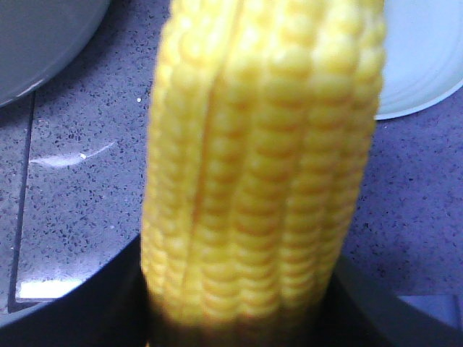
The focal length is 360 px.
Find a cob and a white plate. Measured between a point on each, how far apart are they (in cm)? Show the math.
Cob: at (268, 87), depth ≈ 6.3 cm
White plate: at (423, 69), depth ≈ 25.3 cm
Offset in the image plane ≈ 13.8 cm
Depth offset = 25.3 - 6.3 = 19.0 cm
Total distance = sqrt(offset in the image plane^2 + depth offset^2) = sqrt(13.8^2 + 19.0^2) = 23.5 cm
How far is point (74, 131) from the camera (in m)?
0.251
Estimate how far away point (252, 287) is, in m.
0.078
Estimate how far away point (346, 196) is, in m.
0.077
